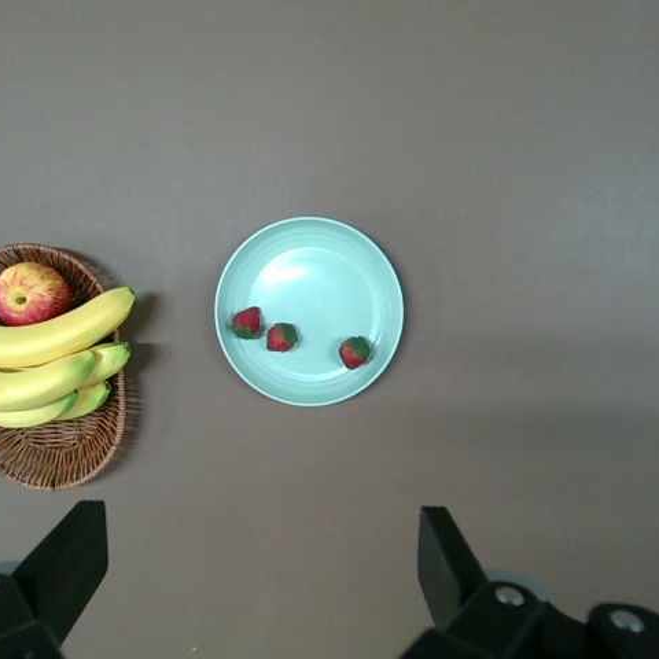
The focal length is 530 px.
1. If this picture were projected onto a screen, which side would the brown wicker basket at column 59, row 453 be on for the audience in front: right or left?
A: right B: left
B: left
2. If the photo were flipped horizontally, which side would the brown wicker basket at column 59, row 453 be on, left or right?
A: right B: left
A: right
